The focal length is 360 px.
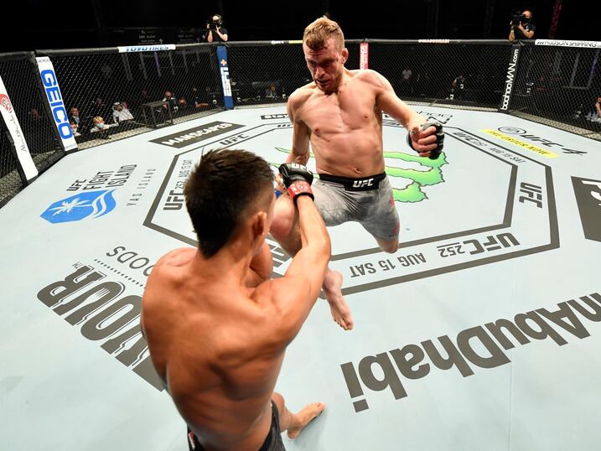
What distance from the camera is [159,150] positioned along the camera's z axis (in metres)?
5.85

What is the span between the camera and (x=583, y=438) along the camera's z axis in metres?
1.69

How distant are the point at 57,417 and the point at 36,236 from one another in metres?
2.31

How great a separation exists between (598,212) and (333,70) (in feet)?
10.7

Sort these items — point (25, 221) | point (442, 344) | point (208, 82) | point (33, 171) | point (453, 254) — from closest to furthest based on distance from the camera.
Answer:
point (442, 344) < point (453, 254) < point (25, 221) < point (33, 171) < point (208, 82)

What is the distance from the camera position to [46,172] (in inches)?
202

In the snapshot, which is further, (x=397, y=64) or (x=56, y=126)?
(x=397, y=64)

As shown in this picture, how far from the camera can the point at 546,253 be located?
119 inches

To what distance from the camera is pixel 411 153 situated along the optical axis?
17.8ft

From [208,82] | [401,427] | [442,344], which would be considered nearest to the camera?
[401,427]

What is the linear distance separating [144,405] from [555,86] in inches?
378

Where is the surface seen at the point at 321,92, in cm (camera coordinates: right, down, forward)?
(13, -83, 226)

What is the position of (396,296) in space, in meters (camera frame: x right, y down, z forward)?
(0.69, 0.51, 2.59)

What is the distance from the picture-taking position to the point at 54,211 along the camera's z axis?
4.00 metres

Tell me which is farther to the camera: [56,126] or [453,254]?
[56,126]

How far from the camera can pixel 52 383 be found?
6.62ft

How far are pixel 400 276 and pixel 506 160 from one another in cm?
331

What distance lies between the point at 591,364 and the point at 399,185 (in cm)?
267

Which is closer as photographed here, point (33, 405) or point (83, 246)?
point (33, 405)

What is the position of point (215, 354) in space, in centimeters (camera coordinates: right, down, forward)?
(-20, 30, 84)

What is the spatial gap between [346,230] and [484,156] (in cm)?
295

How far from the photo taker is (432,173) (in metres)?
4.68

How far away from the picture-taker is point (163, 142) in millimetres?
6230
